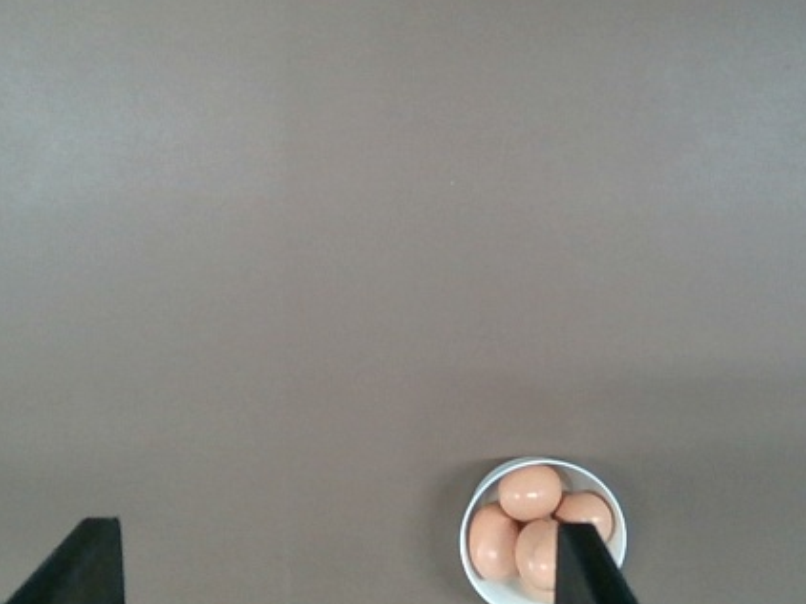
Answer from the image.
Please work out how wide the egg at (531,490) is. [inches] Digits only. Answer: 1.8
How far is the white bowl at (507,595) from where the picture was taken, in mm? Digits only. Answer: 529
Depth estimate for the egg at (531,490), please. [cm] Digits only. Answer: 51.9
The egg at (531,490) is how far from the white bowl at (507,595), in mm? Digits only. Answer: 81
